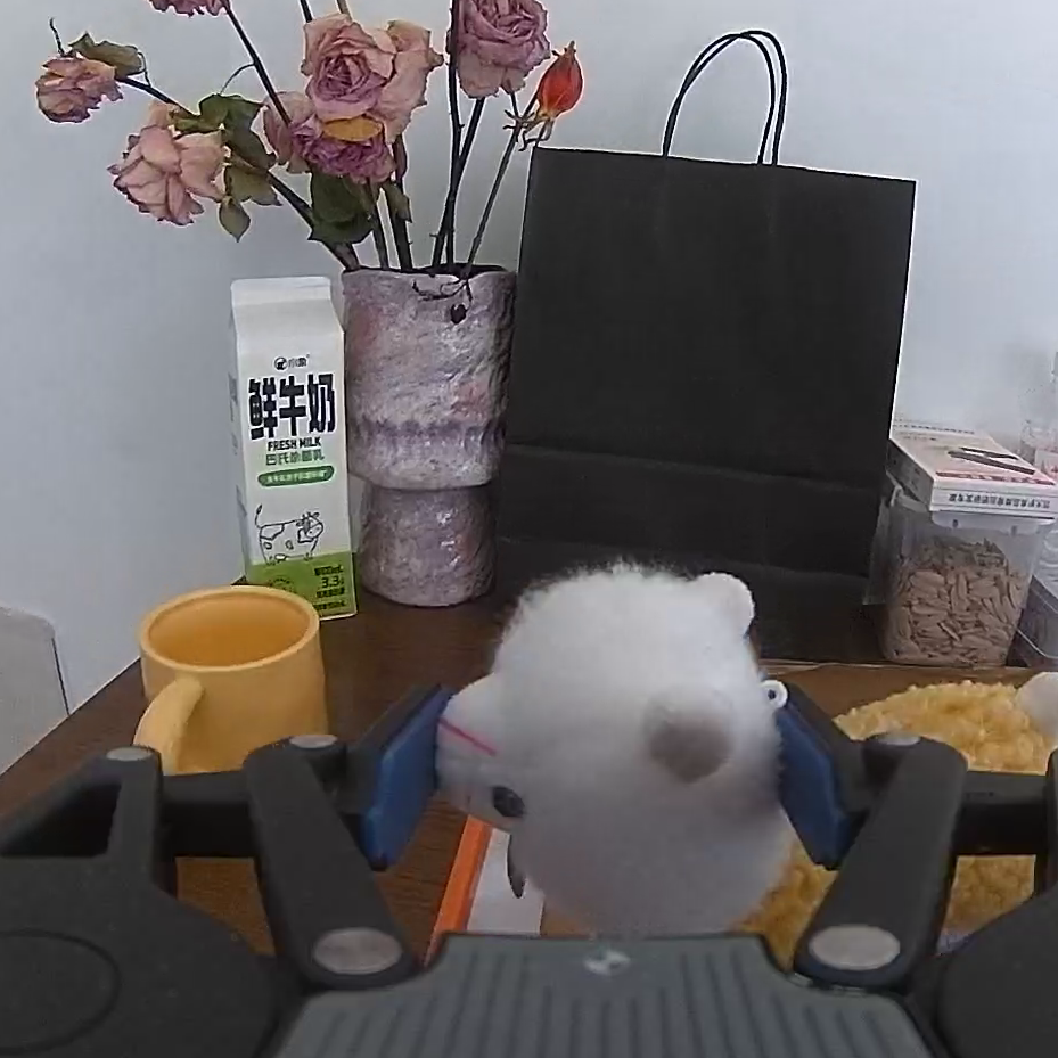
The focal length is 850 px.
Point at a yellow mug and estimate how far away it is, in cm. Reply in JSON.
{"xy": [223, 711], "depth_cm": 35.4}
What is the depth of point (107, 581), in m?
0.771
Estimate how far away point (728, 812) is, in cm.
12.4
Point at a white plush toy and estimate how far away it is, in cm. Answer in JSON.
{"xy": [615, 737], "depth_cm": 12.2}
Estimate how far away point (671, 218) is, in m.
0.523
